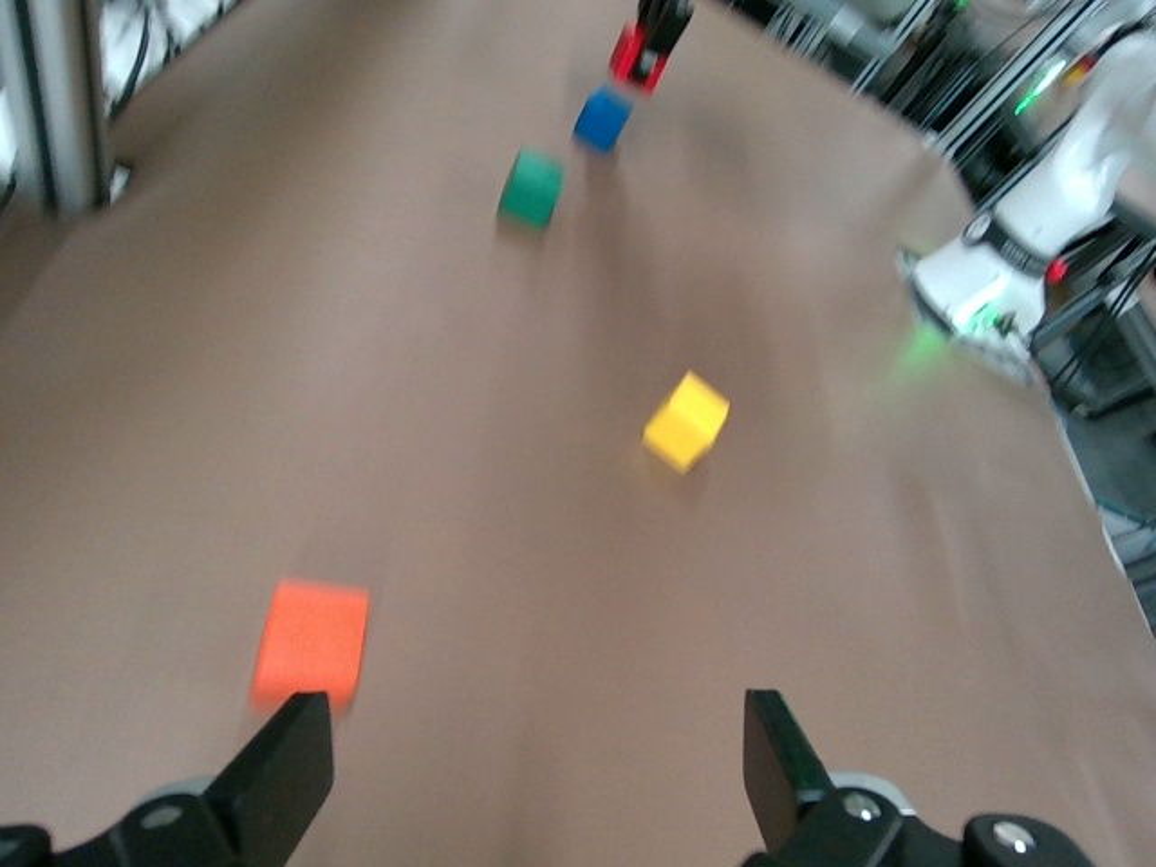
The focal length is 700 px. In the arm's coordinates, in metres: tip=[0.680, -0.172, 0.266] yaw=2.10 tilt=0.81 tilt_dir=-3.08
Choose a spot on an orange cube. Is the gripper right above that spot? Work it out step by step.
Orange cube: at (315, 627)
Where the gripper would land: (350, 833)
Error right in the picture ~ -0.041 m
Error up in the picture ~ 0.095 m
Picture right, in the arm's axes = (cos(yaw), sin(yaw)) = (cos(2.10), sin(2.10)) = (-0.505, 0.863)
Picture up, in the arm's axes = (-sin(yaw), cos(yaw)) = (-0.863, -0.505)
Move = error right * picture right + error up * picture up = -0.041 * (-0.505, 0.863) + 0.095 * (-0.863, -0.505) = (-0.061, -0.083) m
New position = tip + move = (0.680, -0.172) + (-0.061, -0.083) = (0.619, -0.255) m
Length of the move = sqrt((-0.061)**2 + (-0.083)**2) = 0.103 m
Lined up (within 0.02 m)? 0.103 >= 0.02, so no
